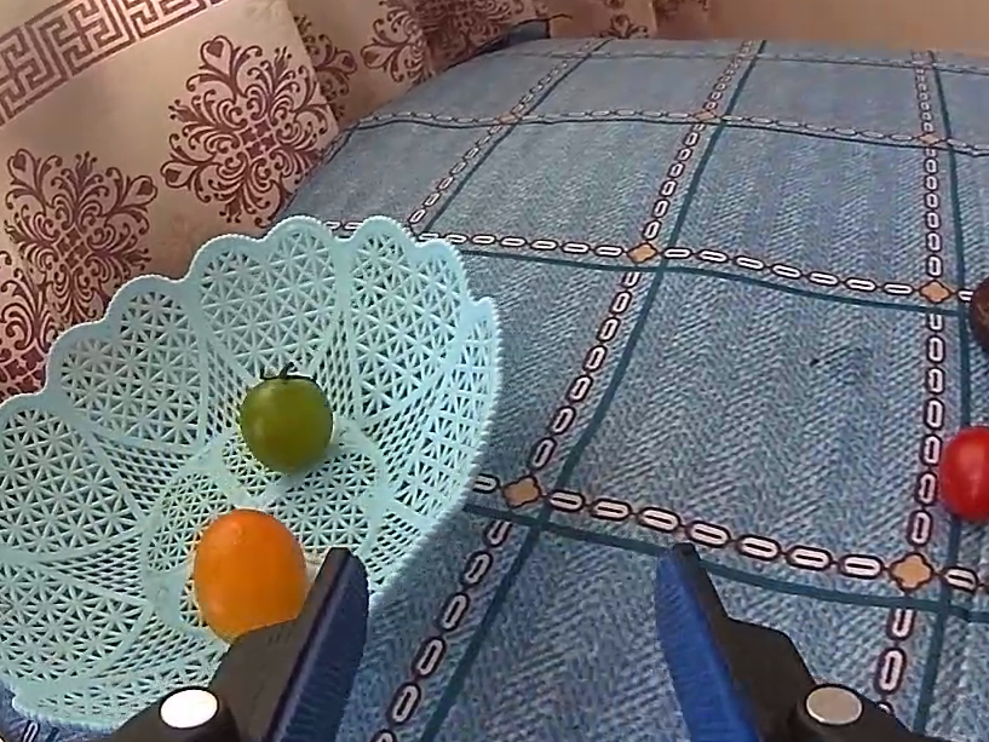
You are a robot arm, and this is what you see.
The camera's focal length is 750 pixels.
width check, the green tomato at (286, 419) vs 2 cm: is it wider
Yes
How far is the pale turquoise lattice basket at (97, 484) away from the green tomato at (286, 419)?
10 cm
